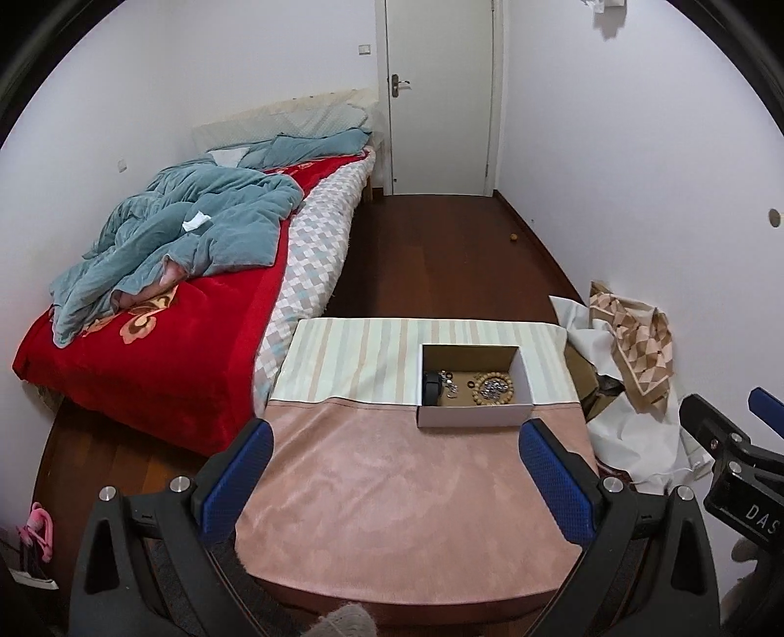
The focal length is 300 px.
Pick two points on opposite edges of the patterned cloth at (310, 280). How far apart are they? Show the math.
True size ~ 13.7 cm
Opposite edges: (285, 273), (334, 288)
Size in the image = sqrt((334 - 285)**2 + (288 - 273)**2) = 51 px
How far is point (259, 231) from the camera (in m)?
0.74
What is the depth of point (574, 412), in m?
0.47
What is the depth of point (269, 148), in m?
1.73
